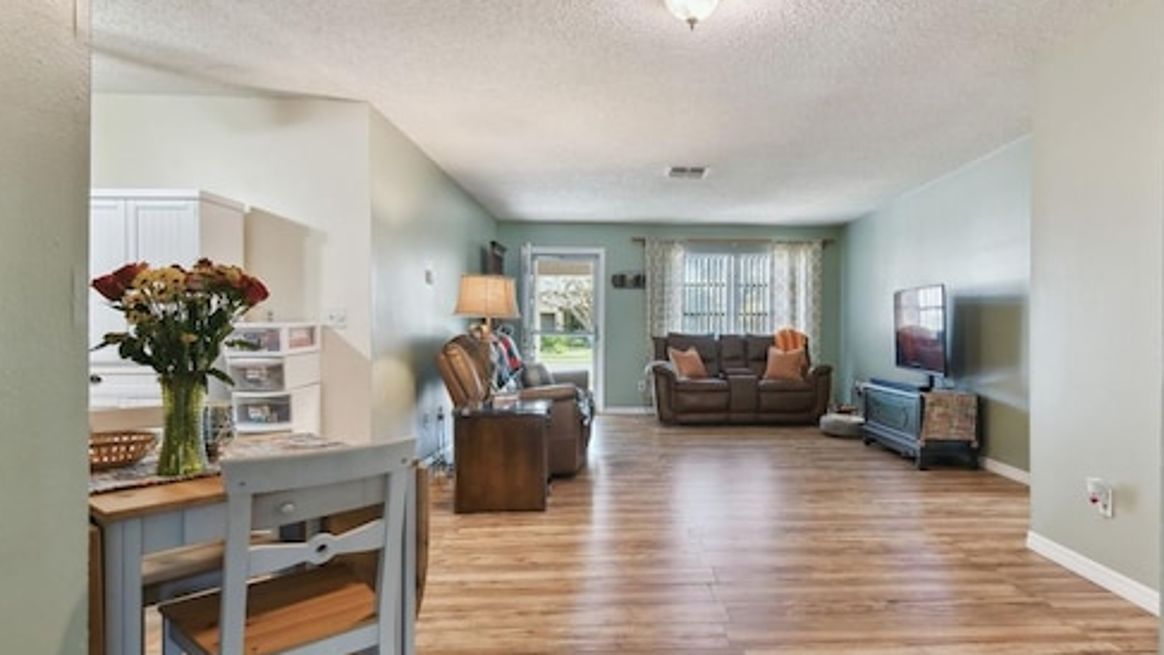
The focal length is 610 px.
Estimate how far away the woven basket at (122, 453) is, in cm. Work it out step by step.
Edge pixels: (88, 448), (156, 442)
Real size ≈ 16.9 cm
Apparent size = √((156 - 88)² + (448 - 442)²) = 68 px
Distance = focal length × real size / apparent size = 610 × 16.9 / 68 = 151.6 cm
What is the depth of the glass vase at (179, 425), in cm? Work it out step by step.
Edge pixels: (182, 374), (182, 477)
Real size ≈ 24.4 cm
Apparent size = 477 - 374 = 103 px
Distance = focal length × real size / apparent size = 610 × 24.4 / 103 = 144.5 cm
